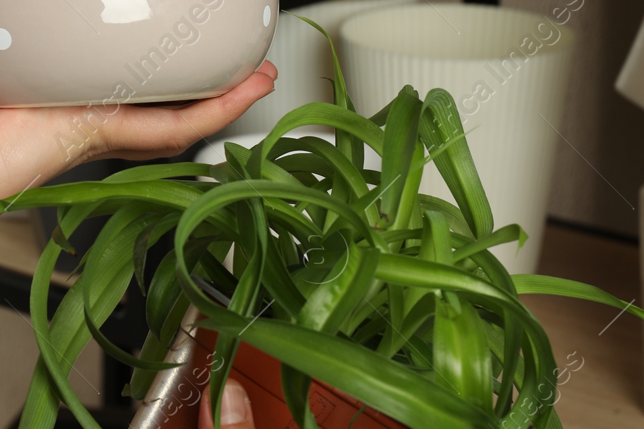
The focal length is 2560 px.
- is the ribbed white planter near column 482, row 92 thinner than 0.1 metres across
Format: JSON
- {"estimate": false}
- How far is the ribbed white planter near column 482, row 92 from where the picture was taken, in meters? No need to be exact. Format: JSON
- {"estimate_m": 1.4}
